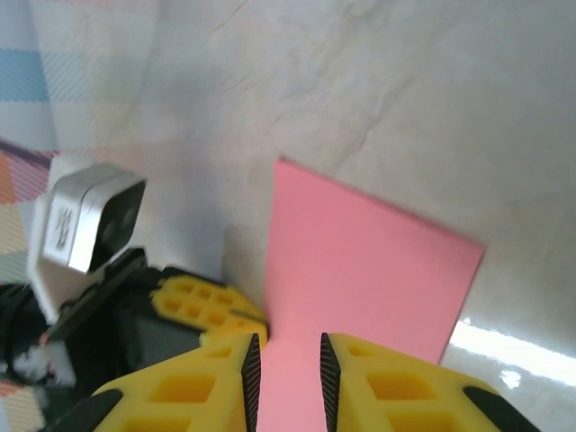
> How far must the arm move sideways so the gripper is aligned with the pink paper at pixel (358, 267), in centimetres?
2.8 centimetres right.
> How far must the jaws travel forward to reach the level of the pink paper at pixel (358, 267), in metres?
0.049 metres in the pointing direction.
